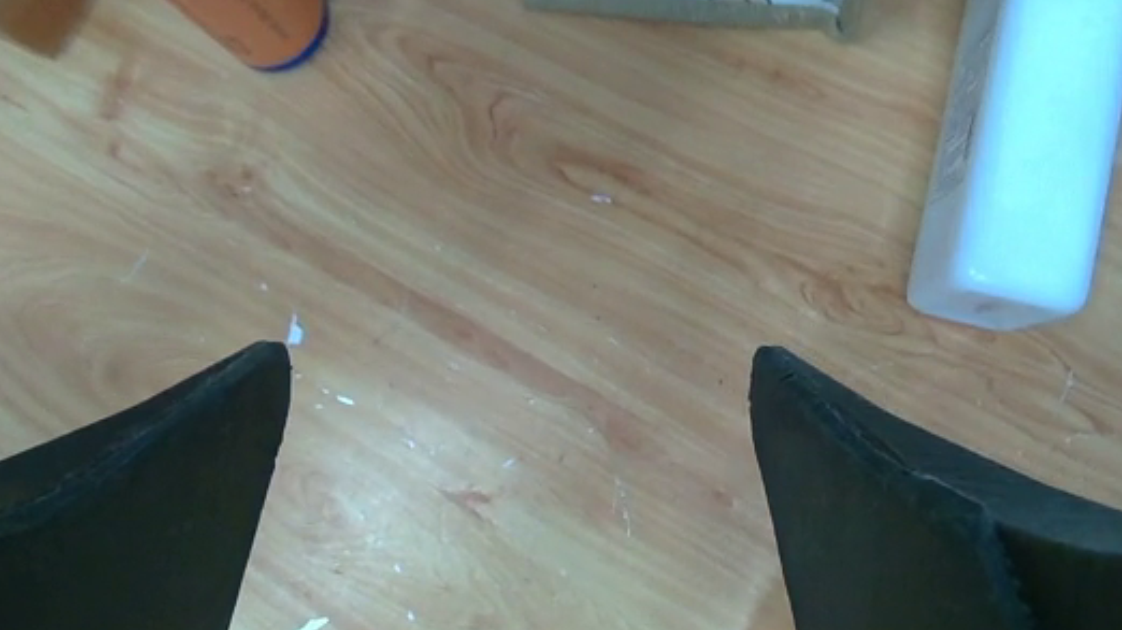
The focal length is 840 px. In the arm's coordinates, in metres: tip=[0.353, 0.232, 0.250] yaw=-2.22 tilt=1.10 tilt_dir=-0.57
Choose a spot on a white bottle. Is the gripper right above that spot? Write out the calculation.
White bottle: pixel (1004, 252)
Going straight down, the gripper lands at: (610, 417)
Error right in the picture ≈ 0.145 m
Error up in the picture ≈ 0.054 m
Picture right, in the arm's axes = (cos(yaw), sin(yaw)) = (cos(-2.22), sin(-2.22)) = (-0.605, -0.797)
Picture up, in the arm's axes = (-sin(yaw), cos(yaw)) = (0.797, -0.605)
Move = error right · picture right + error up · picture up = 0.145 · (-0.605, -0.797) + 0.054 · (0.797, -0.605) = (-0.045, -0.148) m
Target = tip + move = (0.353, 0.232) + (-0.045, -0.148) = (0.308, 0.084) m
Length of the move = √((-0.045)² + (-0.148)²) = 0.155 m
Lined up (within 0.02 m)? 0.155 ≥ 0.02, so no
